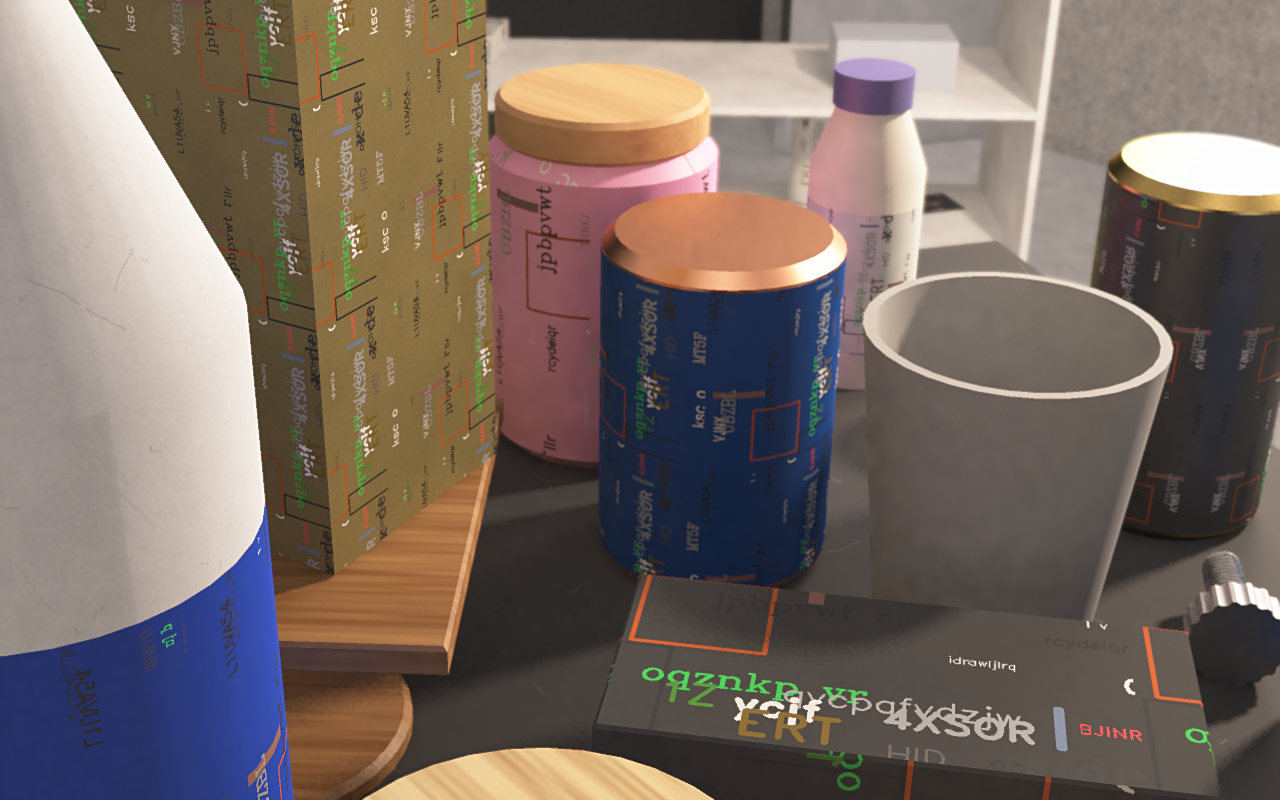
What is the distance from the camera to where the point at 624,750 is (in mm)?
368

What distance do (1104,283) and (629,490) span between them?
0.551ft

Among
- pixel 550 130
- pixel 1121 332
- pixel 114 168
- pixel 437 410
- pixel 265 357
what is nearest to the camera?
pixel 114 168

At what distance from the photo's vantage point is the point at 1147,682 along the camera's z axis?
0.383 meters

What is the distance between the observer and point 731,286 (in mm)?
485

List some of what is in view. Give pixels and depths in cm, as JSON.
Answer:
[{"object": "can", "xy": [718, 386], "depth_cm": 49.8}, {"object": "cup", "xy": [998, 456], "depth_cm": 42.3}]

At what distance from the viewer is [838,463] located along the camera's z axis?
2.019 ft

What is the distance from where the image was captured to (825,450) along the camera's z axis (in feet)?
1.745

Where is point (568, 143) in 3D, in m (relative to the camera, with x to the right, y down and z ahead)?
(-0.023, -0.083, 0.553)

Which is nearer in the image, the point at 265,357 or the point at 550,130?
the point at 265,357

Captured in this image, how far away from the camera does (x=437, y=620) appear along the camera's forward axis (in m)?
0.390

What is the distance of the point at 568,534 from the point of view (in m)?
0.568

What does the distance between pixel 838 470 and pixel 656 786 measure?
32.1 centimetres

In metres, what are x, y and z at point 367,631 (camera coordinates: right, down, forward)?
(-0.061, 0.052, 0.386)

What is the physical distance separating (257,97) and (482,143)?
73 millimetres

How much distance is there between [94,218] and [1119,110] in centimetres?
347.7

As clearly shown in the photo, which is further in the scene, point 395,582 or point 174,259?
point 395,582

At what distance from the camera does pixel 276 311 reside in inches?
14.95
